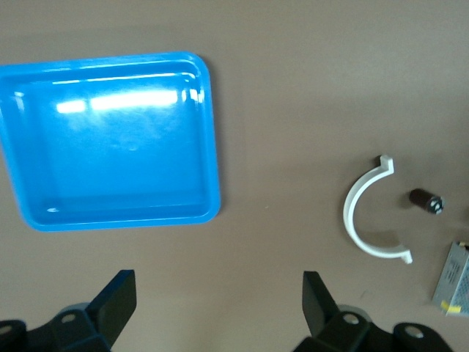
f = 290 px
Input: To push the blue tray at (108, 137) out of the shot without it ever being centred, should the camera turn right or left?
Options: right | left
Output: right
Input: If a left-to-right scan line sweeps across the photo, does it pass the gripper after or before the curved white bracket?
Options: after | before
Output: before
